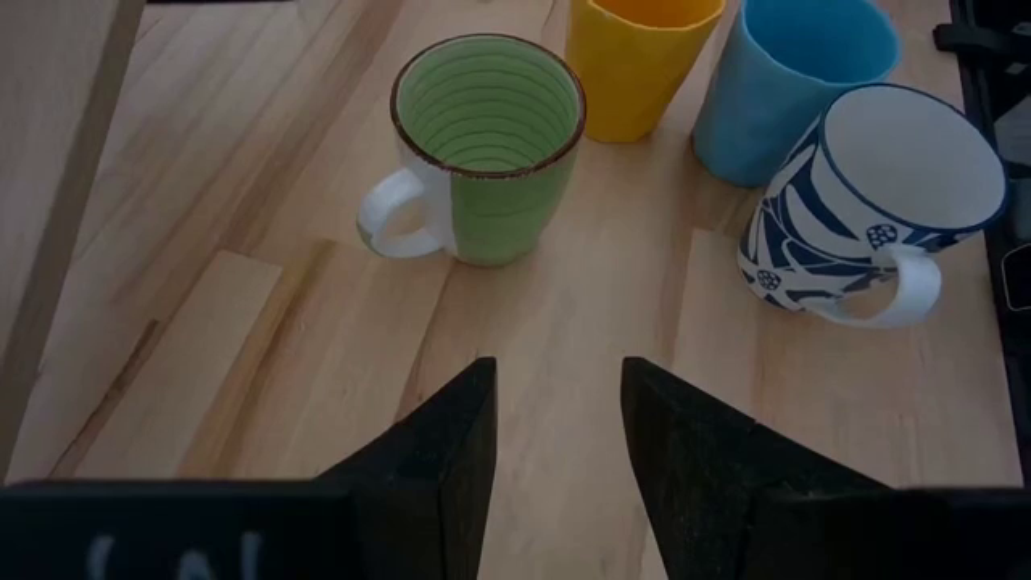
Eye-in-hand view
* **the patterned mug @ (890, 182) aperture needed:** 8 centimeters.
* **range to the green mug @ (488, 107):** 27 centimeters.
* **the patterned mug @ (890, 182) distance to camera:** 26 centimeters.
